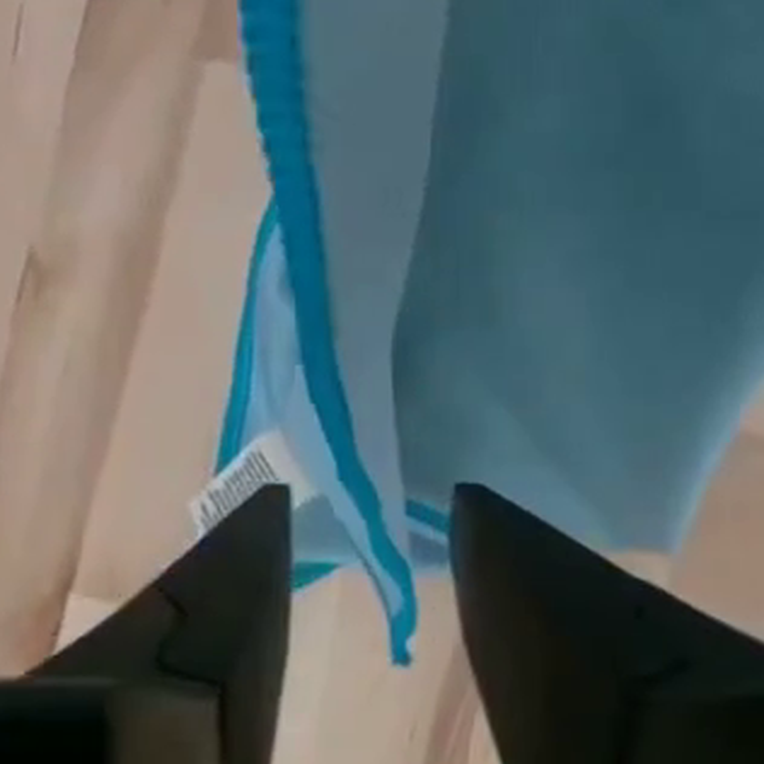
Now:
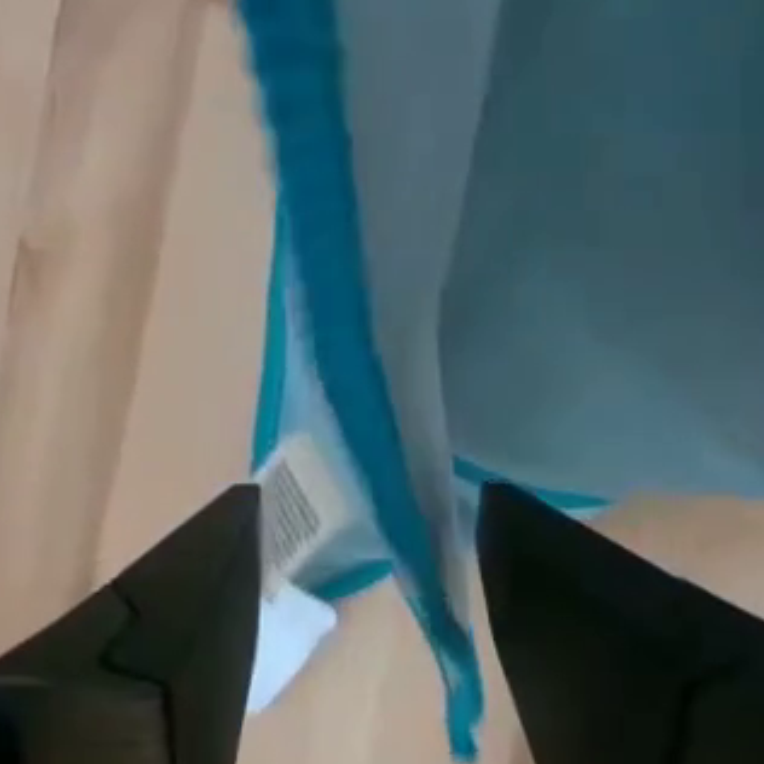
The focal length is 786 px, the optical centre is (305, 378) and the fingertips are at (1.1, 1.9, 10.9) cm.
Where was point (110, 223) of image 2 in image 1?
[112, 241]
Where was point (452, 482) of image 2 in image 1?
[401, 495]
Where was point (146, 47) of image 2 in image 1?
[154, 84]
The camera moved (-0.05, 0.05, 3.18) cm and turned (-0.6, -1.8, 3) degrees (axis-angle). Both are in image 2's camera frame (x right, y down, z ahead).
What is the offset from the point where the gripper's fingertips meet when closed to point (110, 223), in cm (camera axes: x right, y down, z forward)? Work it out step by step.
Match in image 1: (112, 241)
Lens distortion: small
Without the rotation = (112, 241) rotated by (0.6, 1.8, -3) degrees = (131, 243)
Disparity in x = 131 - 110 = 21 px
Pixels from centre = 131 - 305 = -174 px
Depth = (focal length · move right - pixels from centre · move ahead) / disparity = (786 · (-0.05) - (-174) · 3.18) / 21 = (-39.3 - (-553.32)) / 21 = 514.02 / 21 = 24.5 cm
Right of the camera = (x - centre x) · depth / focal length = (110 - 305) · 24.5 / 786 = -6.1 cm
Down from the camera = (y - centre y) · depth / focal length = (223 - 378) · 24.5 / 786 = -4.8 cm
Offset = (right, down, depth) - fingertips = (-6.1, -4.8, 24.5) - (1.1, 1.9, 10.9) = (-7.2, -6.7, 13.6) cm
Between the fingers? no
